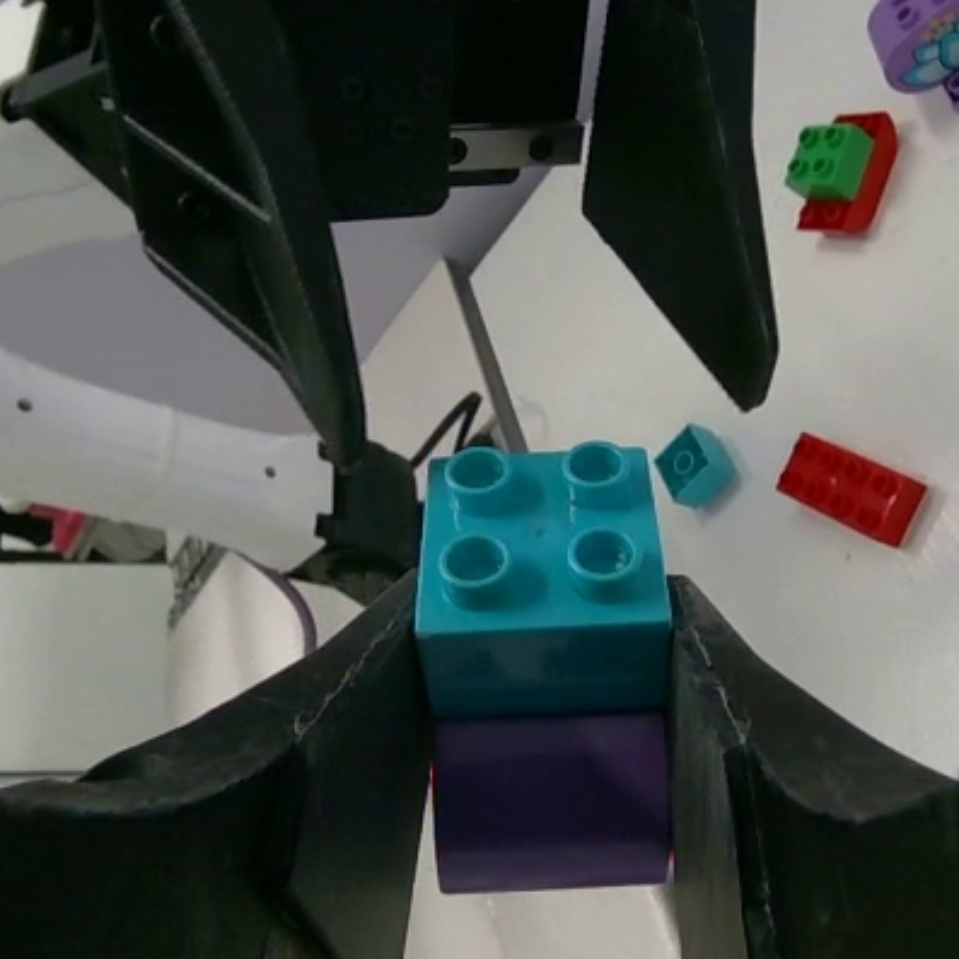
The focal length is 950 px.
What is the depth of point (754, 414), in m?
0.503
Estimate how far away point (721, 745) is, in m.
0.080
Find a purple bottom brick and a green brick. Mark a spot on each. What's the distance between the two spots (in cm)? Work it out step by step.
Purple bottom brick: at (549, 803), depth ≈ 11.8 cm
Green brick: at (827, 163), depth ≈ 45.5 cm
Offset across the image ≈ 22.5 cm
Depth offset = 45.5 − 11.8 = 33.7 cm
Straight-line distance = √(offset across the image² + depth offset²) = √(22.5² + 33.7²) = 40.5 cm
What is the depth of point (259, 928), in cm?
6.6
